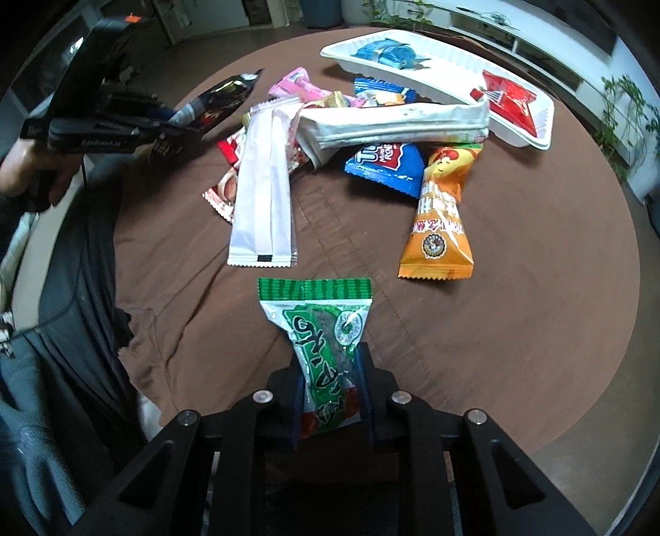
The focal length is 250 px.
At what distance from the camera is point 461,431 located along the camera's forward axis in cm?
6.3

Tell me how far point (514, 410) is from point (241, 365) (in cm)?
15.9

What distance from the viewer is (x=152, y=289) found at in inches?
6.05

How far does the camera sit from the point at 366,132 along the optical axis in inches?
5.13

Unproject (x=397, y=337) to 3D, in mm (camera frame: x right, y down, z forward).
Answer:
(34, 27, 125)

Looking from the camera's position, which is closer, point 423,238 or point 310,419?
point 310,419

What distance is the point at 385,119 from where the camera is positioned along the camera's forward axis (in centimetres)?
12.5

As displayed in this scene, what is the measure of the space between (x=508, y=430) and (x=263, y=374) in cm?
14.4

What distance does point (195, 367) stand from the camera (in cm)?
13.2

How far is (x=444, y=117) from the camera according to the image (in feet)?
0.412

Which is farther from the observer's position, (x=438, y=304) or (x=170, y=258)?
(x=170, y=258)

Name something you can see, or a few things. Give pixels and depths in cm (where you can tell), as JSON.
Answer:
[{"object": "blue bag", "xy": [384, 165], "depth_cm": 14.1}, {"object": "long white pouch", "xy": [264, 190], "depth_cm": 13.4}, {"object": "small green-and-clear plastic snack bag", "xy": [326, 342]}, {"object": "orange bag", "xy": [444, 215], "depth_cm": 12.0}]

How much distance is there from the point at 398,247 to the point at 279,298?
0.241 ft

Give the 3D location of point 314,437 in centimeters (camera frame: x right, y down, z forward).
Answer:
(-0.8, 7.9, 11.4)

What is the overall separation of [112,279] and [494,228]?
30.7cm

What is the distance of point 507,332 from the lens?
0.117 m

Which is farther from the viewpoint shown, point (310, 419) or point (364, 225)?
point (364, 225)

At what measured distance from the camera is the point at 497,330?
0.118m
